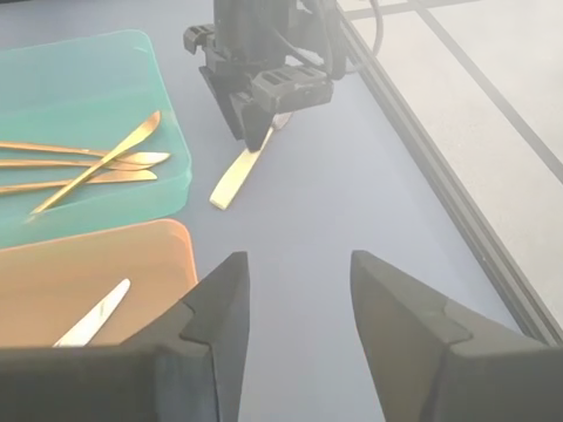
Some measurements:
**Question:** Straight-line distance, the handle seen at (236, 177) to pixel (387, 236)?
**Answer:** 0.16 meters

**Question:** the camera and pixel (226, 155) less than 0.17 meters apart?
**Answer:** no

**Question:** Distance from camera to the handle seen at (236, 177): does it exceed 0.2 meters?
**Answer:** yes

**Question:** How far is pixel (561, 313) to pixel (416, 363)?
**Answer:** 1.54 meters

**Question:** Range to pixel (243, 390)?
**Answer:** 0.29 meters

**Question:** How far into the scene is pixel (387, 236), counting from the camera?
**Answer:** 0.38 meters

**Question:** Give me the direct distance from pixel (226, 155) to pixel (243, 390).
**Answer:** 0.23 meters

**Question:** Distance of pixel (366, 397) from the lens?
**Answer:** 0.31 meters

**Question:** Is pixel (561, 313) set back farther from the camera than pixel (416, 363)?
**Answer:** yes

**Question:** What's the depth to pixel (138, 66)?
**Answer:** 0.41 meters

